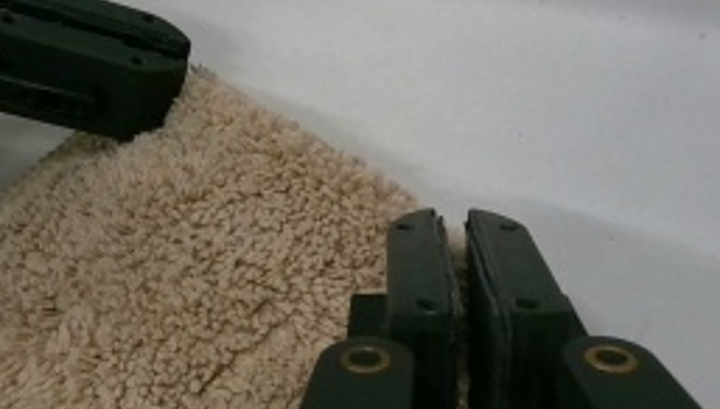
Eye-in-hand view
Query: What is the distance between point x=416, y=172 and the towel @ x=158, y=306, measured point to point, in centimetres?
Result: They're about 6.0 centimetres apart.
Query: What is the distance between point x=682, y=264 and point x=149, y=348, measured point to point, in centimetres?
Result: They're about 9.2 centimetres apart.
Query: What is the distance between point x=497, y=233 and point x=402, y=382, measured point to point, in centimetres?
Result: They're about 3.4 centimetres apart.
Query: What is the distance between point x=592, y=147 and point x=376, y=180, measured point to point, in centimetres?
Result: They're about 4.7 centimetres apart.
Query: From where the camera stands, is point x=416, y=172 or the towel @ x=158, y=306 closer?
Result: The towel @ x=158, y=306 is closer.
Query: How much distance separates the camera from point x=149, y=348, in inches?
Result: Point x=149, y=348 sits about 3.9 inches away.
